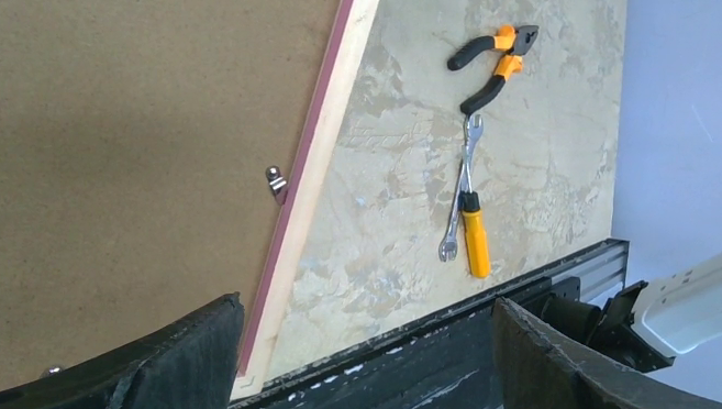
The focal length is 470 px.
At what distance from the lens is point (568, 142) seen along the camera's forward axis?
57.1cm

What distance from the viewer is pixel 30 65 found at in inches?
8.30

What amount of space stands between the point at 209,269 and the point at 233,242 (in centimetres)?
2.0

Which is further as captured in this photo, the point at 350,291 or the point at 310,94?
the point at 350,291

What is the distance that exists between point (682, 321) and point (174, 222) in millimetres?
408

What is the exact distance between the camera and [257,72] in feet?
0.879

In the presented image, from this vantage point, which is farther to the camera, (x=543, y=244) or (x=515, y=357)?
(x=543, y=244)

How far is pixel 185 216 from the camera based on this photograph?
0.845ft

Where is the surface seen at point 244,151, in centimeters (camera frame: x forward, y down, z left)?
(27.2, -3.0, 6.5)

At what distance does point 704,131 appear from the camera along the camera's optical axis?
65.4cm

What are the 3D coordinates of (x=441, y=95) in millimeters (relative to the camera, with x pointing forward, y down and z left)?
(396, -91, -68)

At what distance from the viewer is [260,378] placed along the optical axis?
0.299m

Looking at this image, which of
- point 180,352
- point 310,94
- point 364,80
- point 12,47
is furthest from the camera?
point 364,80

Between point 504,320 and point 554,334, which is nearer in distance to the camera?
point 554,334

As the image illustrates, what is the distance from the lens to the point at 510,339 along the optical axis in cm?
12.0

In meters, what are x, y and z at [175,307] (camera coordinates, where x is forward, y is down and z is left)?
(0.258, 0.056, 0.100)

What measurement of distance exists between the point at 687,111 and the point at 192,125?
2.331 ft

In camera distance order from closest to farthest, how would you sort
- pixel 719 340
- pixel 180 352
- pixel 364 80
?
1. pixel 180 352
2. pixel 364 80
3. pixel 719 340

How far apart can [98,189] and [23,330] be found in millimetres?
70

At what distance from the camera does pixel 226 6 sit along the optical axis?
0.828 ft

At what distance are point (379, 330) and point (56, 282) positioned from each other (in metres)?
0.224

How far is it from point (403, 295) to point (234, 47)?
22.7cm

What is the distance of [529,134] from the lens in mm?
501
